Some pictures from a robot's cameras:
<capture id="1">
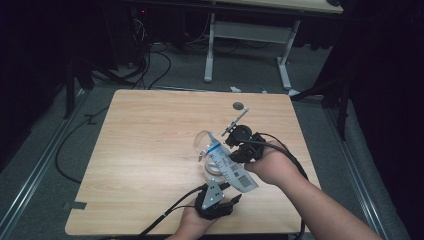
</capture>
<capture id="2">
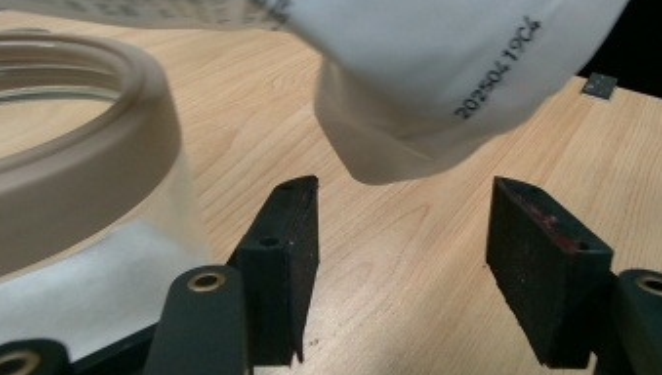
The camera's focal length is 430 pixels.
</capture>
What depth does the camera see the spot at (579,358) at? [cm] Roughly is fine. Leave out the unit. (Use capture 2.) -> 7
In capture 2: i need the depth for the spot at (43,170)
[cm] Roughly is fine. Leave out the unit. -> 7
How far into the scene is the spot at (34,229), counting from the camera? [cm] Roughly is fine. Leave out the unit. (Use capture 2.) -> 7
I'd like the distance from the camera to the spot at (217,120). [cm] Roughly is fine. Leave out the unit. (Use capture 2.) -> 27
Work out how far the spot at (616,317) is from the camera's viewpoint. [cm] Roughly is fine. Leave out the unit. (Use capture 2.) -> 6
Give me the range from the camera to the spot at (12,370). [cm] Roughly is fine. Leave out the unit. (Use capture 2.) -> 6
